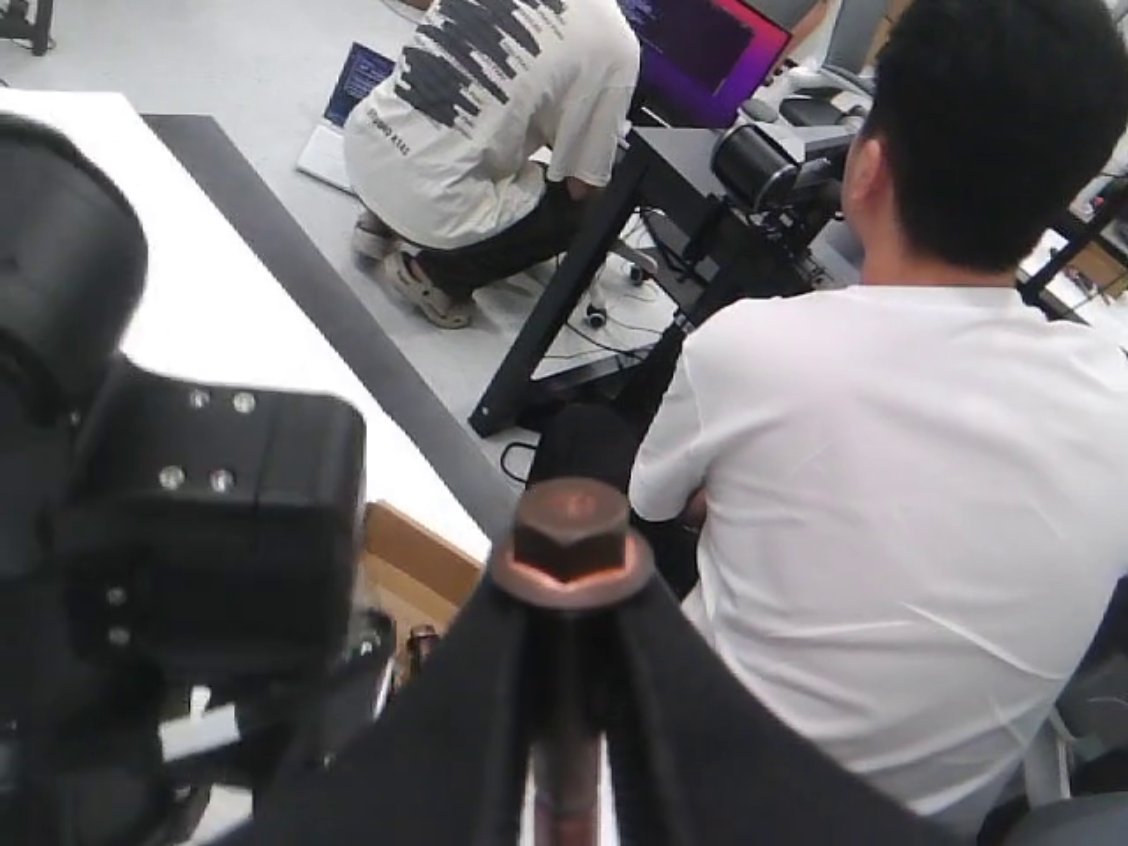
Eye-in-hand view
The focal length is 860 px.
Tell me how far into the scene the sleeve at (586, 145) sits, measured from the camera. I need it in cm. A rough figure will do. ~175 centimeters
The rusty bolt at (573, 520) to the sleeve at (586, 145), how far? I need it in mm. ~1728 millimeters
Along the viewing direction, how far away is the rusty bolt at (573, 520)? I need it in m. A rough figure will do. ~0.10 meters
